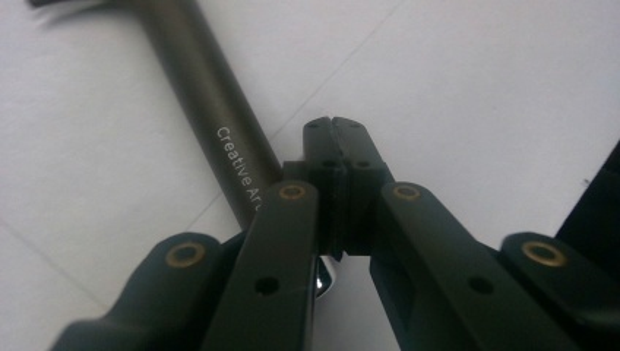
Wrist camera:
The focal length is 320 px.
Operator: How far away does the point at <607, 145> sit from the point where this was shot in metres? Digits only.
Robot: 0.137
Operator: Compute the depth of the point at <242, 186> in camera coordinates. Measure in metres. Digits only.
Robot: 0.088
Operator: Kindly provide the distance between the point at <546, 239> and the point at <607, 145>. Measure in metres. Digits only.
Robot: 0.111
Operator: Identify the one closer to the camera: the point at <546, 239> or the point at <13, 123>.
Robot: point at <546, 239>
